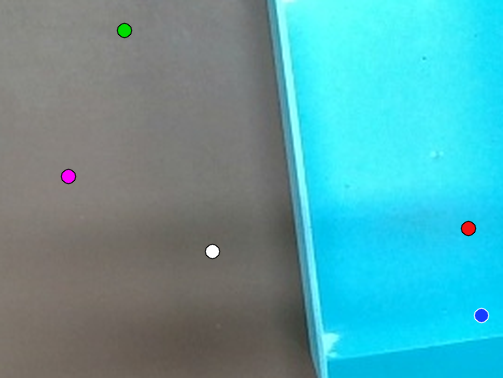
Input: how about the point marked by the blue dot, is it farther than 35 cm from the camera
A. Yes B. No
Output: A.
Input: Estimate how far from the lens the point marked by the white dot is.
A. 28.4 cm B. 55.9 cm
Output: B.
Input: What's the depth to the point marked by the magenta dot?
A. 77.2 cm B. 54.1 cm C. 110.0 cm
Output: B.
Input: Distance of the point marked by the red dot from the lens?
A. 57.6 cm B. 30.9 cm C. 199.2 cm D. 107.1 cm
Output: A.
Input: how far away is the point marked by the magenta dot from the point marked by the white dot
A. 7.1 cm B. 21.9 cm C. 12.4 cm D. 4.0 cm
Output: C.
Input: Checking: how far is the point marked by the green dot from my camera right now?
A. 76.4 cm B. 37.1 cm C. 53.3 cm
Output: C.
